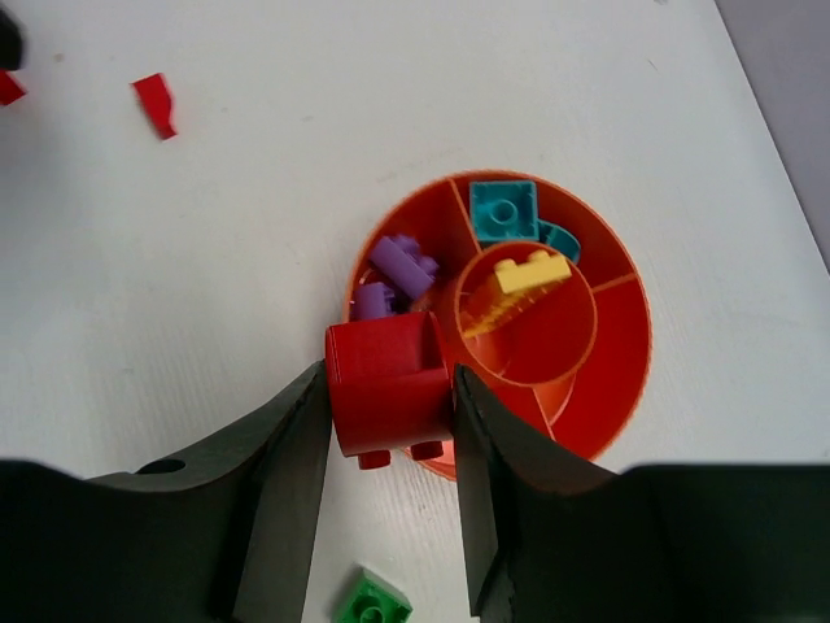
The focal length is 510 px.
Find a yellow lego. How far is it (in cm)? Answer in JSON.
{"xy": [542, 269], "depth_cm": 20.9}
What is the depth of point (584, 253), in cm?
26.3
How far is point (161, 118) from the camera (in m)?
0.306
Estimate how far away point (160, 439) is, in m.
0.285
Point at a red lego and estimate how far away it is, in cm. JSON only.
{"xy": [391, 390], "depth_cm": 13.9}
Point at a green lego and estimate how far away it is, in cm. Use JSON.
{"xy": [372, 602], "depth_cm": 27.3}
